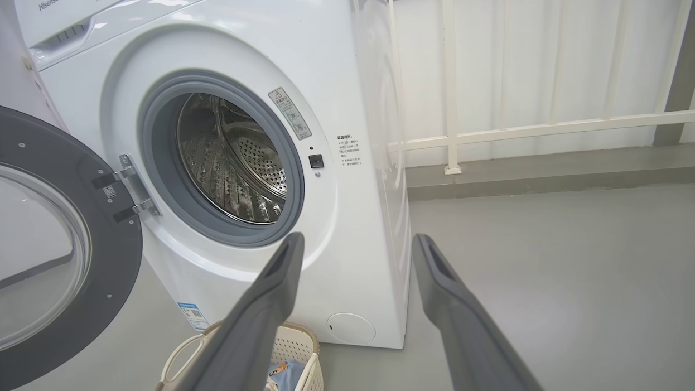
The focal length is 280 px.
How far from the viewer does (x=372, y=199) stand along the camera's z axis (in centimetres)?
41.9

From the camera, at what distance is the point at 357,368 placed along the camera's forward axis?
1.881 ft

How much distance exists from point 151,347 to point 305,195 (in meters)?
0.674

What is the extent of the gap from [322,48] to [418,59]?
32.67 inches

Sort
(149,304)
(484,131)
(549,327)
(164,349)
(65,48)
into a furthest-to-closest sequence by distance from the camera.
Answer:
(484,131) > (149,304) > (164,349) > (549,327) > (65,48)

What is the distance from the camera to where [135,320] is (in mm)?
836

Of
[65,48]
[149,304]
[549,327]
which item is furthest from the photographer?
[149,304]

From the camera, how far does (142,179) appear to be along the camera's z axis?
53.3cm

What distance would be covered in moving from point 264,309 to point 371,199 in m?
0.354

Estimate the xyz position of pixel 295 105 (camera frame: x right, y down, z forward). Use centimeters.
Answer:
(-7.6, -13.0, 39.8)

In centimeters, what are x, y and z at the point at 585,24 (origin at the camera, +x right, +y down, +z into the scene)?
(80.5, -58.0, 87.6)

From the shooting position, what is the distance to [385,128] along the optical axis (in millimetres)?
475

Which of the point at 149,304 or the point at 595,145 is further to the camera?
the point at 595,145

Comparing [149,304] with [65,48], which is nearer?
[65,48]

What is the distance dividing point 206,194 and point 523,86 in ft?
3.716

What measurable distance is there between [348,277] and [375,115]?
0.957 feet

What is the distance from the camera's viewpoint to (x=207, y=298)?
0.646m

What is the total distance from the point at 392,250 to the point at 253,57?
37.5 centimetres

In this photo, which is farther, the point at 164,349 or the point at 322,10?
the point at 164,349

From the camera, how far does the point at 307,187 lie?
460mm

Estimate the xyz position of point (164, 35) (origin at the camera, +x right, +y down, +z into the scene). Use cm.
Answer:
(-26.5, -23.3, 38.7)

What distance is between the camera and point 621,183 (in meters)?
0.961

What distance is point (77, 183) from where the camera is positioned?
44.3 cm
